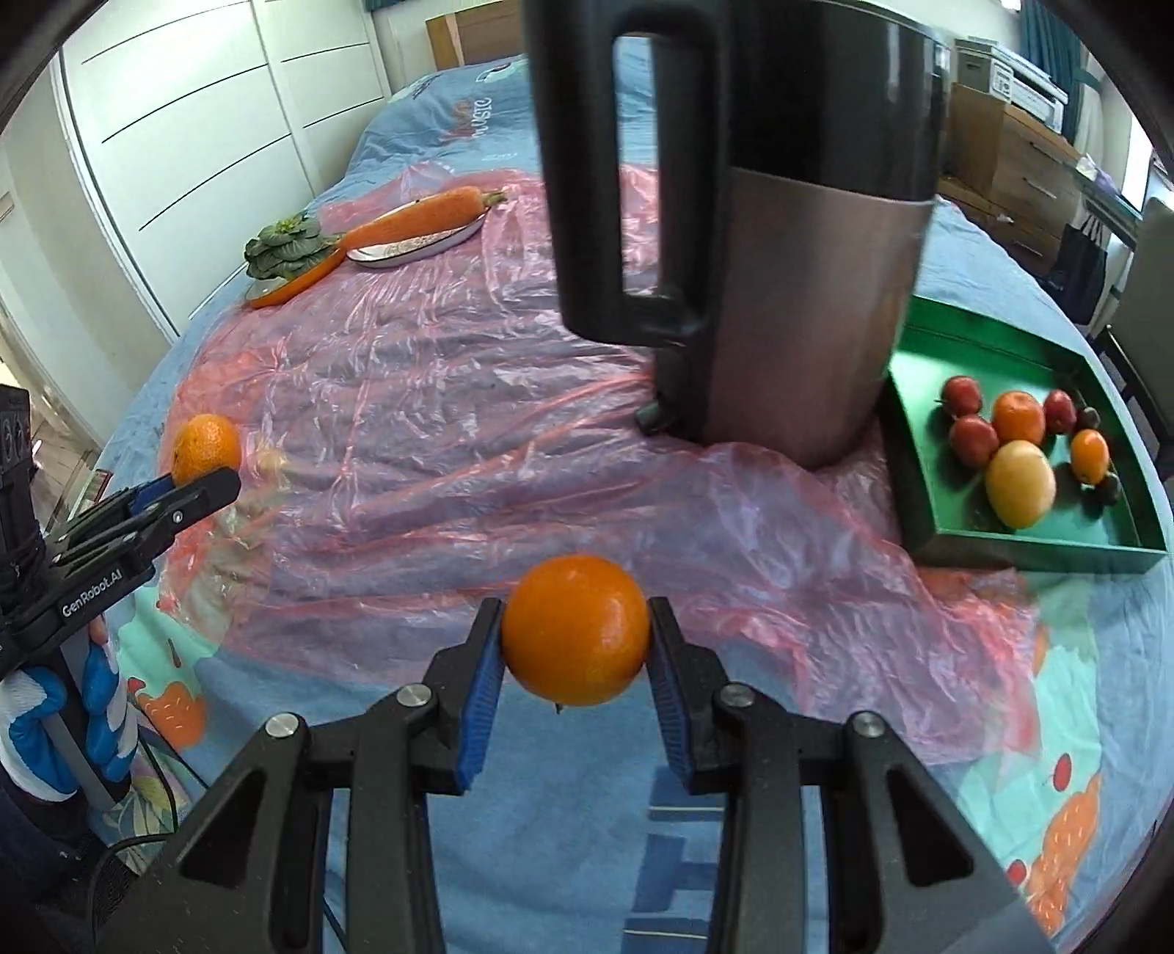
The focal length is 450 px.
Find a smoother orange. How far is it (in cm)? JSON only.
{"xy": [577, 614], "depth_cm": 9.4}
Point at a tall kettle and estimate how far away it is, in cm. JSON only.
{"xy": [752, 173], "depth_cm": 11.7}
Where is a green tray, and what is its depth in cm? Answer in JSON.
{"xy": [947, 518], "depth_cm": 18.7}
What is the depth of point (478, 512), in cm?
22.7
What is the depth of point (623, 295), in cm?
15.2
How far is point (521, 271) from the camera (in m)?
0.342
